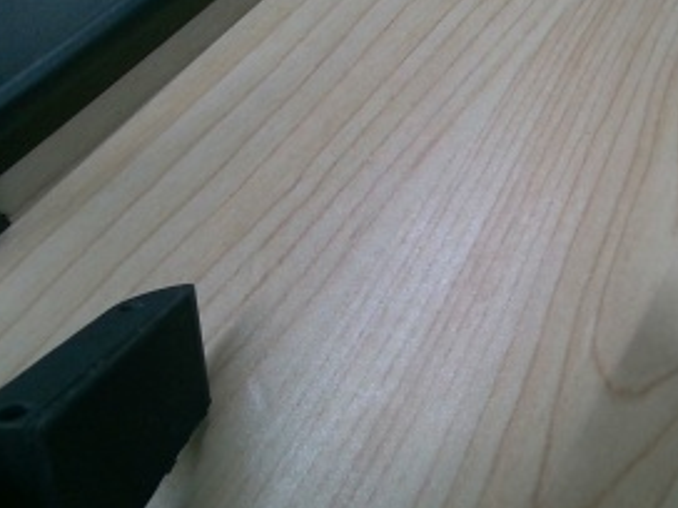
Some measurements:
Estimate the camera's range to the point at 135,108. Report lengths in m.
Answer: 0.110
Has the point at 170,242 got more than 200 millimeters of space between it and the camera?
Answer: no
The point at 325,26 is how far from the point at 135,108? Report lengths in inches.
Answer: 1.6
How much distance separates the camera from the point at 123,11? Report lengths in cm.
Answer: 10.3
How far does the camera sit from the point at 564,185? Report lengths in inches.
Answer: 3.6
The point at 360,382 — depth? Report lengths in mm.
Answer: 80
